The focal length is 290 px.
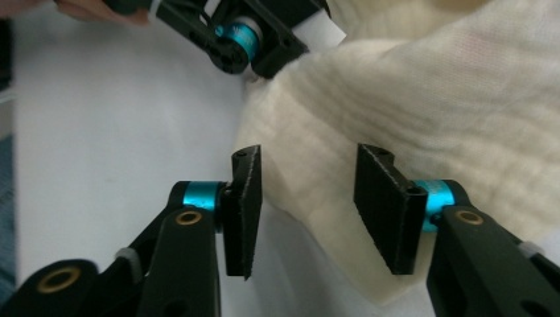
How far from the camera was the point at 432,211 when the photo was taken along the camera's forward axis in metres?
0.071

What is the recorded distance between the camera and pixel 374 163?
0.082m

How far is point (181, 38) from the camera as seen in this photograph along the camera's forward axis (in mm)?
177

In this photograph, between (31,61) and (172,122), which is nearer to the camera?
(172,122)

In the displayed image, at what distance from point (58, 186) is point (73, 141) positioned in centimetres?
2.5

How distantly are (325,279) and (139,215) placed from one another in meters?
0.083

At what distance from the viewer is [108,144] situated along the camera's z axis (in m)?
0.146

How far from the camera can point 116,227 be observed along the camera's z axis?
0.124m

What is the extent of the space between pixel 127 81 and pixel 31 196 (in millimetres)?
76

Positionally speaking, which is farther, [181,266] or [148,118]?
[148,118]

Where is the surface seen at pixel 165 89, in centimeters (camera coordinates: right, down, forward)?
(-6.3, -3.8, 15.9)

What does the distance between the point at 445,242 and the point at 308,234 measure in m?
0.050

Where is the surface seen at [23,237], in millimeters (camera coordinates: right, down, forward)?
(-116, 36, 129)

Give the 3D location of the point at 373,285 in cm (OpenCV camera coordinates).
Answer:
(2.9, 3.9, 8.7)

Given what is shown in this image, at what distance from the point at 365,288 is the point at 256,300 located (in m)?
0.040

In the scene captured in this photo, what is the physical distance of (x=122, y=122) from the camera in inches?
5.97

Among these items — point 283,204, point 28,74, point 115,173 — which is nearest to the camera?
point 283,204

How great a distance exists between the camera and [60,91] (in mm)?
170

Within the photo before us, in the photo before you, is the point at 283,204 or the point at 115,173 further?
the point at 115,173

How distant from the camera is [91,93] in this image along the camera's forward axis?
0.543 feet

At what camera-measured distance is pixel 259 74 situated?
0.144m

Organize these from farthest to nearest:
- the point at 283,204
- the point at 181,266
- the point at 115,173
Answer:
the point at 115,173, the point at 283,204, the point at 181,266

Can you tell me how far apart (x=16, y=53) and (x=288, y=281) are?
233 millimetres
